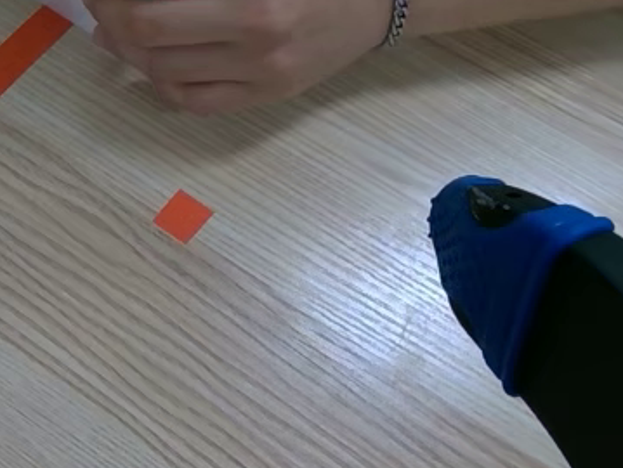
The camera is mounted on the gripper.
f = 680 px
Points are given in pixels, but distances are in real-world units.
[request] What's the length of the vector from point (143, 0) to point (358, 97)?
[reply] Looks like 124 millimeters.
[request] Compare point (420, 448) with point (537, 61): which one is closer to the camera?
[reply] Point (420, 448) is the nearer one.
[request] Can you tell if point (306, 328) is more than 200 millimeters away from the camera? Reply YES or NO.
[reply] YES
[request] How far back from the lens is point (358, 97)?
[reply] I'd estimate 343 millimeters.
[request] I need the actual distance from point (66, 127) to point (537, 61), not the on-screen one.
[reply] 249 millimeters or so.
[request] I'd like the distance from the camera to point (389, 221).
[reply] Approximately 319 millimeters.
